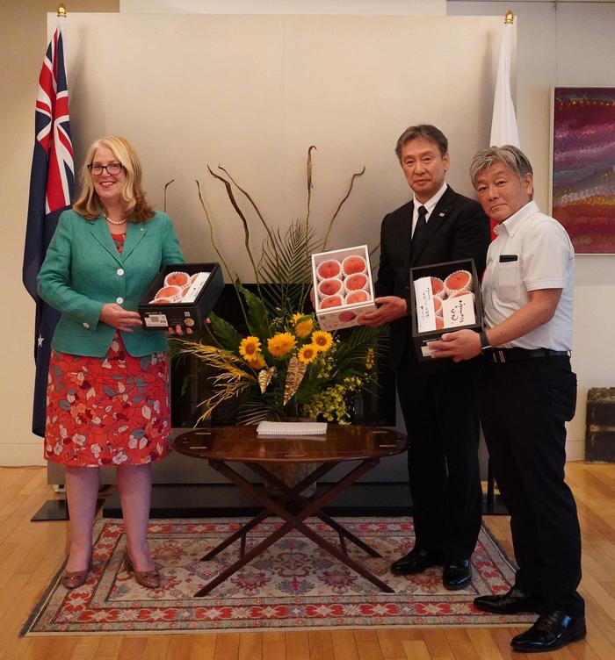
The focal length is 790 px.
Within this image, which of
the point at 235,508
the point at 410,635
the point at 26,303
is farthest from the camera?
the point at 26,303

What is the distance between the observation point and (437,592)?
300 cm

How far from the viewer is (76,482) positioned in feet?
9.98

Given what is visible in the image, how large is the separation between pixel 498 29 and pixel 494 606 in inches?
110

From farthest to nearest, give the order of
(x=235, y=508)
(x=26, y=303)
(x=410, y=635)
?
1. (x=26, y=303)
2. (x=235, y=508)
3. (x=410, y=635)

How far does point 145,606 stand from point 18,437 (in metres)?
2.39

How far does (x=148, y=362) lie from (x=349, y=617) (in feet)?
3.93

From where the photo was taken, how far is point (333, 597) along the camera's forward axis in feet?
9.68

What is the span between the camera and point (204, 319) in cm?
288

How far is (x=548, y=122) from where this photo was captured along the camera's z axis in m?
4.99

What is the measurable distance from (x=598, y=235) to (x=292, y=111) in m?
2.23

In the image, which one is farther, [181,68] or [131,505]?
[181,68]

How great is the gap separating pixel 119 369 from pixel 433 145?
4.79 feet

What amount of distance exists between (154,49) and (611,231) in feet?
9.81

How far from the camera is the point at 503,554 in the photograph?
11.2ft

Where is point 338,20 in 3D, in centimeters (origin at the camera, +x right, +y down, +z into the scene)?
(16, -156, 397)

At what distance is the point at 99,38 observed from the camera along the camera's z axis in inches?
156

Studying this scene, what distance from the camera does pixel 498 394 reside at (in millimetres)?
2615

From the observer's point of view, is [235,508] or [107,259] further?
[235,508]

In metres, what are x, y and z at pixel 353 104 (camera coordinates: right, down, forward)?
(0.23, -1.15, 4.01)

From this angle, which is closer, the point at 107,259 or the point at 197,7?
the point at 107,259

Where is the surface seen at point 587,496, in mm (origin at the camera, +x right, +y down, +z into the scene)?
(1543, 918, 4344)

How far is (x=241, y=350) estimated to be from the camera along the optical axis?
3.32 metres
